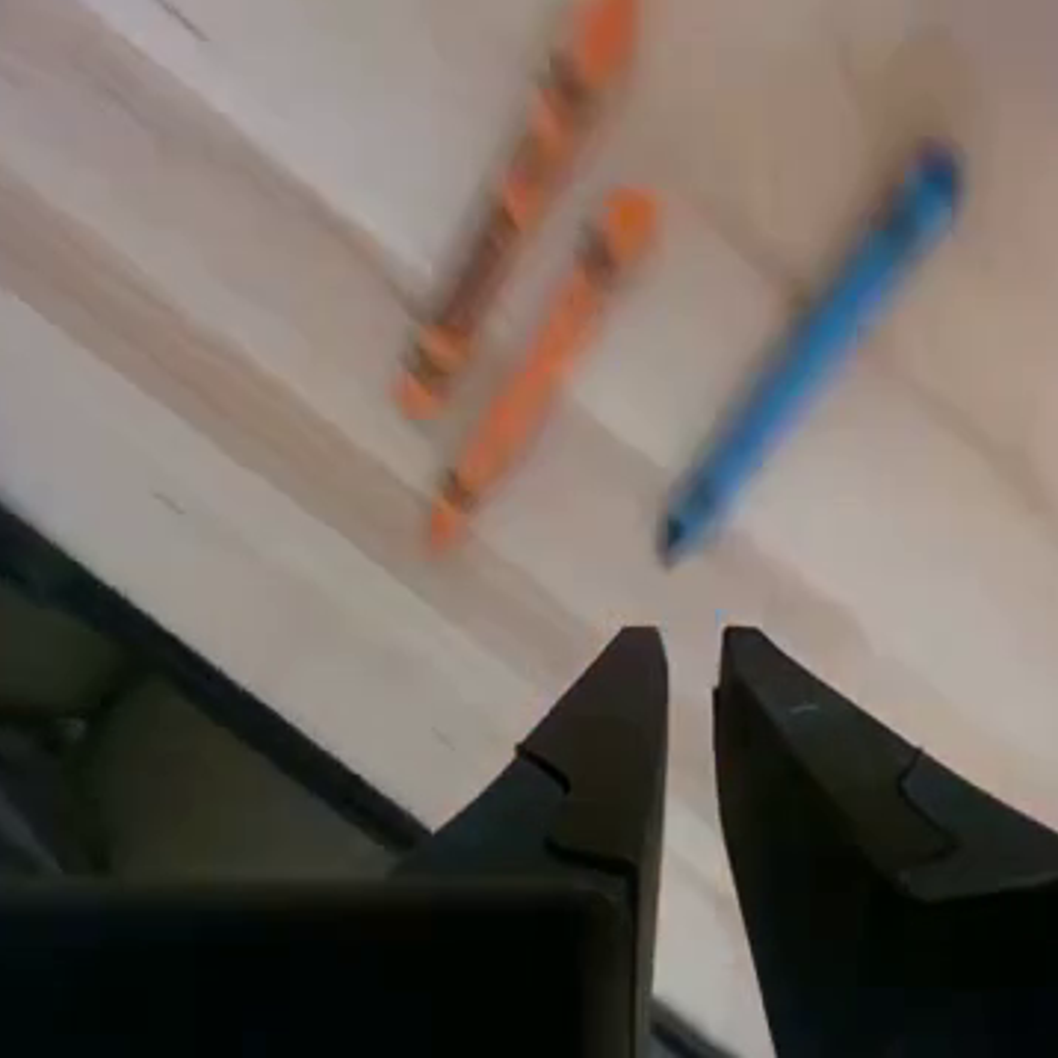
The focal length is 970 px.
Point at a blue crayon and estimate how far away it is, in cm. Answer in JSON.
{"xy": [920, 214], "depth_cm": 14.8}
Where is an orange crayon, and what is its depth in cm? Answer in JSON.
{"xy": [616, 246], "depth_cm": 16.7}
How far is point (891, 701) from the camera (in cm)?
19.9
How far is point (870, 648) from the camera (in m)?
0.20
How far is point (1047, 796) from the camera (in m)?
0.20
